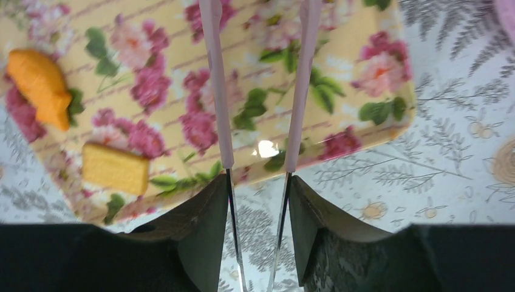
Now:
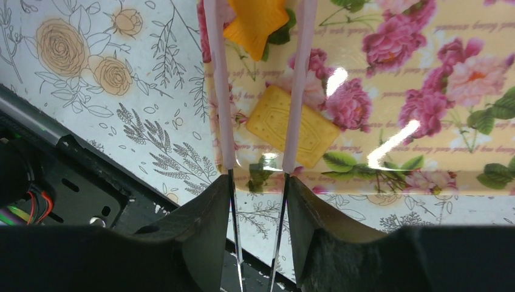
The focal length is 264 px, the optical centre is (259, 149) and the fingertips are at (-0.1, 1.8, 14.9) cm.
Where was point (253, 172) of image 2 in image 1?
[110, 209]
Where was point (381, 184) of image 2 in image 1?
[195, 191]
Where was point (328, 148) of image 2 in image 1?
[148, 176]
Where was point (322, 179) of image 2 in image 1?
[155, 200]
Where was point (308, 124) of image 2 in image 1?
[121, 163]
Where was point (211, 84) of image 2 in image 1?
[42, 156]
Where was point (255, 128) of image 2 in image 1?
[89, 177]
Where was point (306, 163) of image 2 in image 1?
[135, 192]
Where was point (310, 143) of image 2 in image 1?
[130, 176]
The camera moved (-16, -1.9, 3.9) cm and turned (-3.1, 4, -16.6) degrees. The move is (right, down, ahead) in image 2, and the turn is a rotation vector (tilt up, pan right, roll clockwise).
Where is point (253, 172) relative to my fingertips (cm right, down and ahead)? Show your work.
Match in image 1: (110, 209)
Lens distortion: small
Corrected for the turn = (110, 209) rotated by (3.1, -4, 16.6) degrees = (76, 147)
Disparity in x = 76 − 253 = -177 px
Pixels from centre = 76 − 259 = -183 px
Depth = (focal length × move right − pixels from centre × move ahead) ÷ disparity = (264 × (-16) − (-183) × 3.9) ÷ (-177) = (-4224 − (-713.7)) ÷ (-177) = -3510.3 ÷ (-177) = 19.8 cm
Right of the camera = (x − centre x) × depth ÷ focal length = (253 − 259) × 19.8 ÷ 264 = -0.5 cm
Down from the camera = (y − centre y) × depth ÷ focal length = (172 − 149) × 19.8 ÷ 264 = 1.7 cm
From the fingertips = (right, down, depth) − fingertips = (-0.5, 1.7, 19.8) − (-0.1, 1.8, 14.9) = (-0.4, -0.1, 4.9) cm
Between the fingers? no
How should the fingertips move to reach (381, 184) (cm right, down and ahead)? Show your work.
Match in image 1: (195, 191)
Lens distortion: small
Corrected for the turn = (195, 191) rotated by (3.1, -4, 16.6) degrees = (168, 154)
Disparity in x = 168 − 381 = -213 px
Pixels from centre = 168 − 259 = -91 px
Depth = (focal length × move right − pixels from centre × move ahead) ÷ disparity = (264 × (-16) − (-91) × 3.9) ÷ (-213) = (-4224 − (-354.9)) ÷ (-213) = -3869.1 ÷ (-213) = 18.2 cm
Right of the camera = (x − centre x) × depth ÷ focal length = (381 − 259) × 18.2 ÷ 264 = 8.4 cm
Down from the camera = (y − centre y) × depth ÷ focal length = (184 − 149) × 18.2 ÷ 264 = 2.4 cm
From the fingertips = (right, down, depth) − fingertips = (8.4, 2.4, 18.2) − (-0.1, 1.8, 14.9) = (8.5, 0.6, 3.3) cm
Between the fingers? no
